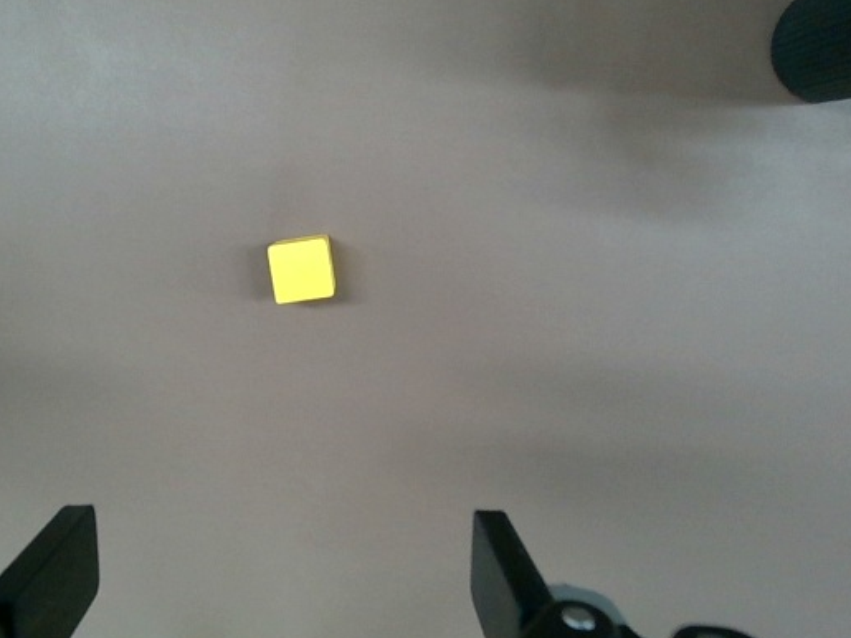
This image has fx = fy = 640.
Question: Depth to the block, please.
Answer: 0.535 m

